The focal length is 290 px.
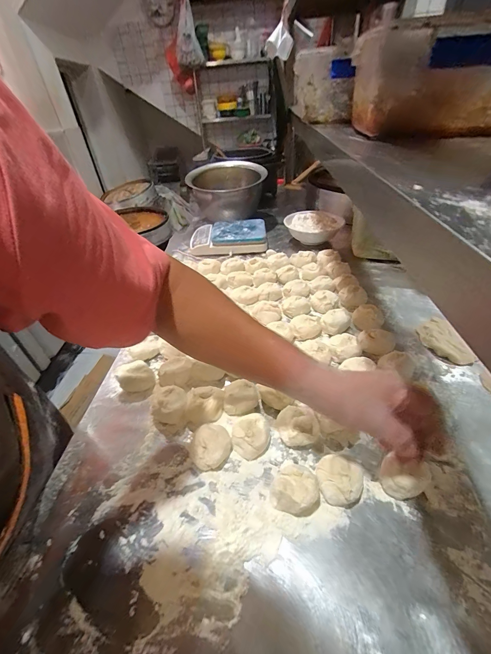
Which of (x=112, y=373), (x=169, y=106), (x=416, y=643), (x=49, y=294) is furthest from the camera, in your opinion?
(x=169, y=106)

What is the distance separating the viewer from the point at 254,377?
0.314 meters

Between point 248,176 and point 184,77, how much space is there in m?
1.694

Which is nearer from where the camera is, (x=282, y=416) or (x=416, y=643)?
(x=416, y=643)

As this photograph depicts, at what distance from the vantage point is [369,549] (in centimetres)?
29.0

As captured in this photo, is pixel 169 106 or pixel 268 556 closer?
pixel 268 556

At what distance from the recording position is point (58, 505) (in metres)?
0.339

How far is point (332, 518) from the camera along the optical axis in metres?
0.312

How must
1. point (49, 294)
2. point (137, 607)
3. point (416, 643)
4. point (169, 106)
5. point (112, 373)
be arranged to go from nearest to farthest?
point (49, 294) < point (416, 643) < point (137, 607) < point (112, 373) < point (169, 106)

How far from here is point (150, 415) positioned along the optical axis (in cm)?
41.7

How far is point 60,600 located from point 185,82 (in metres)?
2.721

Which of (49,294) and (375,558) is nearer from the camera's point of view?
(49,294)

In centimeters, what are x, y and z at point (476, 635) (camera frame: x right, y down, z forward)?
(18.8, 25.0, 23.5)

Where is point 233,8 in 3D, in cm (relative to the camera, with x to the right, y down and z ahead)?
(-6.2, -167.1, 151.7)

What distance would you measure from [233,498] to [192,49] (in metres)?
2.524

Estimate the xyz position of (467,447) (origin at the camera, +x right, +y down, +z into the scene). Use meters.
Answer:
(0.271, 0.147, 0.355)

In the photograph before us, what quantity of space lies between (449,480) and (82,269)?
16.40 inches

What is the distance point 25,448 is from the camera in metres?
0.326

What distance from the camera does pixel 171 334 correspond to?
1.092ft

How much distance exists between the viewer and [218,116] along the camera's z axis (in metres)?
2.199

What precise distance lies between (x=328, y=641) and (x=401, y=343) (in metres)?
0.402

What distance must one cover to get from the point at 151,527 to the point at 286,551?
14.6 cm

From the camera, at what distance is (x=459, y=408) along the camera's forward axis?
39.8 cm
